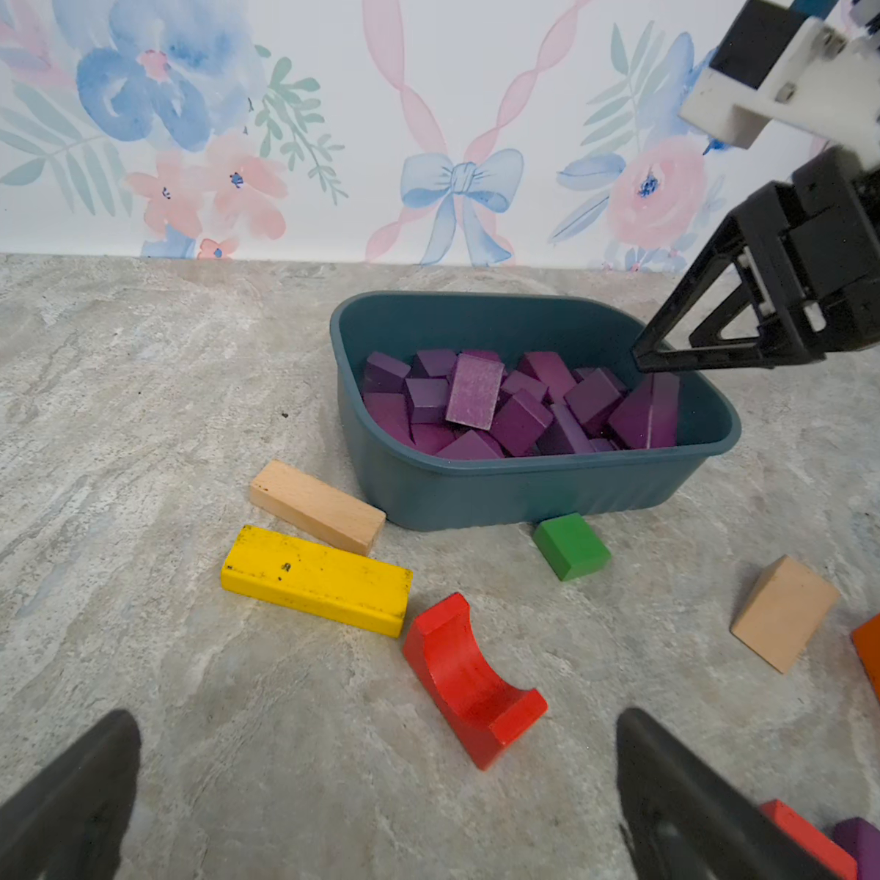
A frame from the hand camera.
### Please say distance from gripper finger tip until the dark teal storage bin near (523, 487). I need it in mm.
around 183mm

